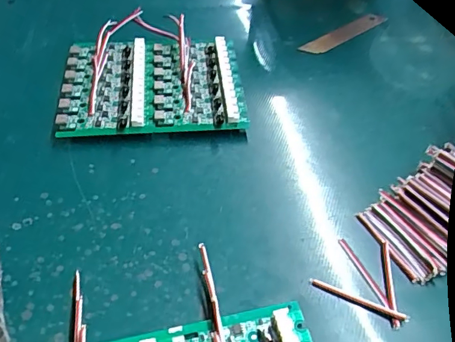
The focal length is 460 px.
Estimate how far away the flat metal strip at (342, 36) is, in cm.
39.4
